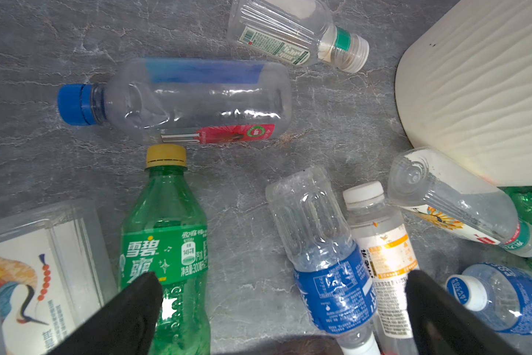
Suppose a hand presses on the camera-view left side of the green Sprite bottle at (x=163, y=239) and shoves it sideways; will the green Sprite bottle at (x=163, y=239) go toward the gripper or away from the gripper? toward the gripper
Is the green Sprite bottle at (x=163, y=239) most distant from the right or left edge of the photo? right
